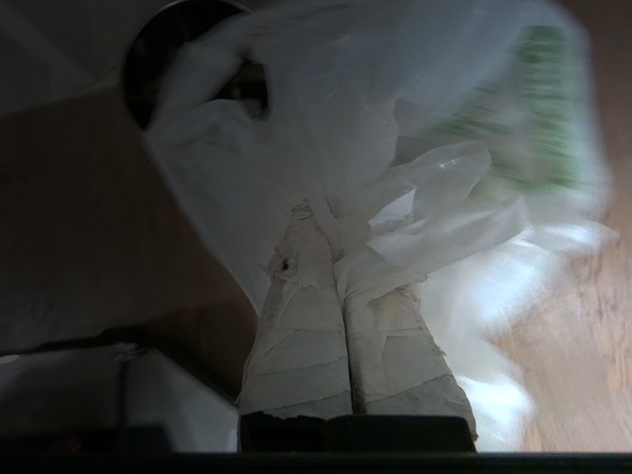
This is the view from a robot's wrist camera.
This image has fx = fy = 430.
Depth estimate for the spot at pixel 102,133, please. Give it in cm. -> About 79.2 centimetres from the camera.
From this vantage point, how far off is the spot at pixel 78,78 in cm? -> Close to 76.3 centimetres.
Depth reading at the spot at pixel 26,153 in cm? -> It's roughly 79.1 centimetres from the lens.
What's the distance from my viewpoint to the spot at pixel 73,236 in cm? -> Somewhere near 77.6 centimetres.
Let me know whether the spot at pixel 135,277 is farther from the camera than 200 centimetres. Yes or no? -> no
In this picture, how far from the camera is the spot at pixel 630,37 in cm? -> The depth is 80.2 centimetres.
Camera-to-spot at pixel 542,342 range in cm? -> 76.5 centimetres from the camera.
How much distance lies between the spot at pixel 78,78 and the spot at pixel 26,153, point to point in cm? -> I get 18.2 centimetres.
